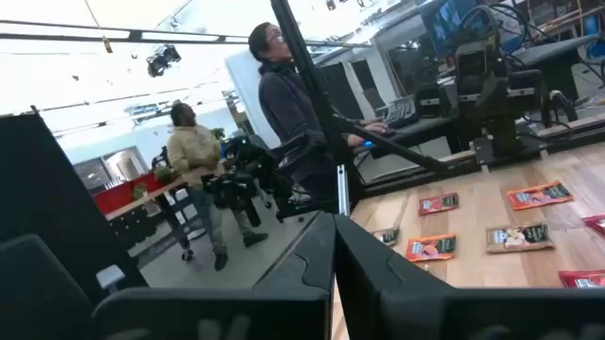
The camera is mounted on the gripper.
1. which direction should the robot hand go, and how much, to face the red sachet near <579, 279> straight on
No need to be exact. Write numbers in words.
Right by twenty-seven centimetres / down by sixteen centimetres
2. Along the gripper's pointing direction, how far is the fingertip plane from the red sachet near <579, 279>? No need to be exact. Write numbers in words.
Sixteen centimetres
